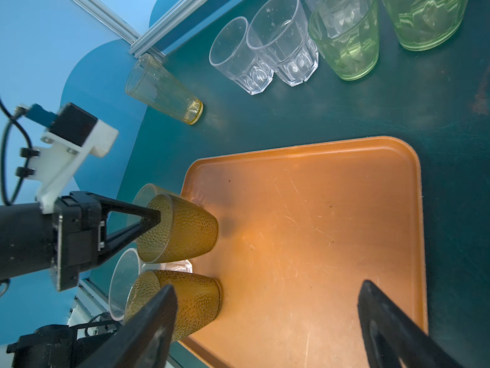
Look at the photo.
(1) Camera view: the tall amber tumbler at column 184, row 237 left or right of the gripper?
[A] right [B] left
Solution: B
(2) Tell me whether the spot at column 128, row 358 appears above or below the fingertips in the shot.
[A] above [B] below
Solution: B
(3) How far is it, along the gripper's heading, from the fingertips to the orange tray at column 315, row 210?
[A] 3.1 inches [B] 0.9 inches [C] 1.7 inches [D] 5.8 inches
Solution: D
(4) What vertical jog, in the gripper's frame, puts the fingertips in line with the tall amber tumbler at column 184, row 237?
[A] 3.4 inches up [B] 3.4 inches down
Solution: B
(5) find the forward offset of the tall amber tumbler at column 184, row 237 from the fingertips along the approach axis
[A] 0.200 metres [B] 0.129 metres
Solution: B
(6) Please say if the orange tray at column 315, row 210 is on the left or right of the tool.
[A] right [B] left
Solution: A
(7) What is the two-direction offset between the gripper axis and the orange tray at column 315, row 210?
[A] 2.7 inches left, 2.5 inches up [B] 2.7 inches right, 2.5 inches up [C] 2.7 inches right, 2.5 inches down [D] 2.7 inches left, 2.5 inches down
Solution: C
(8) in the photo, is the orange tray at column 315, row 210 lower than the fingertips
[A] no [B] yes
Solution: A
